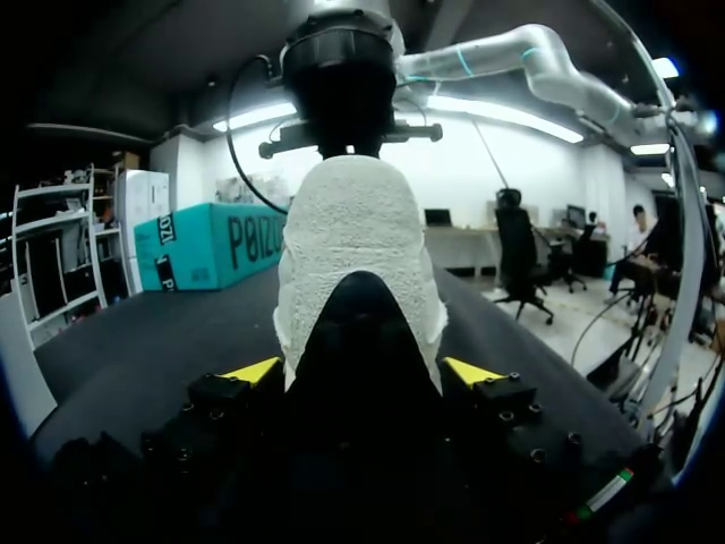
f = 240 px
1. What's the z-distance of the spot at 461,269 from the camera in feet? A rough figure will do.
11 ft.
2. What's the z-distance of the spot at 249,112 from the camera in feet? A rough figure will do.
8 ft.
3. What's the z-distance of the spot at 566,245 from the camera in feet? A rough figure will do.
8 ft.
4. What's the z-distance of the spot at 539,331 from the camera in feet? A rough figure will do.
5 ft.
5. What's the z-distance of the spot at 461,275 from the camera in feet? A rough figure will do.
11 ft.
